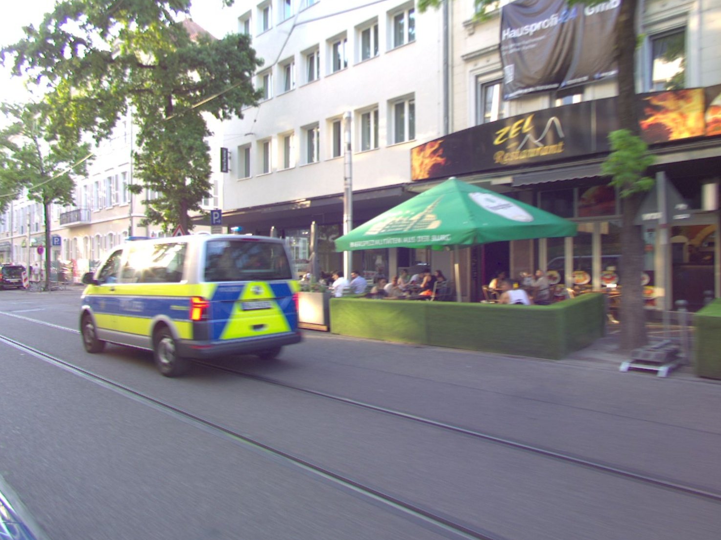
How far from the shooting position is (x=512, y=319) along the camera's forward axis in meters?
8.26

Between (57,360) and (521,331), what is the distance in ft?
25.3

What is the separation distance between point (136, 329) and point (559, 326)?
6.49 m

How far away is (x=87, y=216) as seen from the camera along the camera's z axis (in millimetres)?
39153

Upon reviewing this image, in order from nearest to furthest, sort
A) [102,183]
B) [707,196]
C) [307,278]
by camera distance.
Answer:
[307,278] → [707,196] → [102,183]

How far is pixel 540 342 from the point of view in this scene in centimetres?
798

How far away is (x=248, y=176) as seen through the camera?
2468cm

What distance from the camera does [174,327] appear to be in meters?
6.89

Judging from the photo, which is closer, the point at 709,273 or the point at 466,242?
the point at 466,242

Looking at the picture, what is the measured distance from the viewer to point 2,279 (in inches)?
1428

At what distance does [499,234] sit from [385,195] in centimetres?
590

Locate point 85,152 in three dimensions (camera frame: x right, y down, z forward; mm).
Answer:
(-18346, -7651, 33101)

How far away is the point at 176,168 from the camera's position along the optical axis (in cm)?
1644

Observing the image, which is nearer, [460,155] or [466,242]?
[466,242]

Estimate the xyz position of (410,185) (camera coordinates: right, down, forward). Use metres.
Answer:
(1.41, -2.29, 13.58)

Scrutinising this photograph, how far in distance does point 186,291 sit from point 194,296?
5.5 inches

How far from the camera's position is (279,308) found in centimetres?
653

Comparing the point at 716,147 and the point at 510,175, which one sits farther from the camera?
the point at 510,175

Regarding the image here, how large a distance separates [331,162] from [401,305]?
1070 centimetres

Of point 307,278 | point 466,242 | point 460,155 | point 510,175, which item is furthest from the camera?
point 460,155

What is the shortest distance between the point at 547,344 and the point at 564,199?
21.4 feet

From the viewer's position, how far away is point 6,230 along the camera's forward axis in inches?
2335

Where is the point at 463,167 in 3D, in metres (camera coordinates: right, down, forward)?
(2.66, -2.59, 12.46)
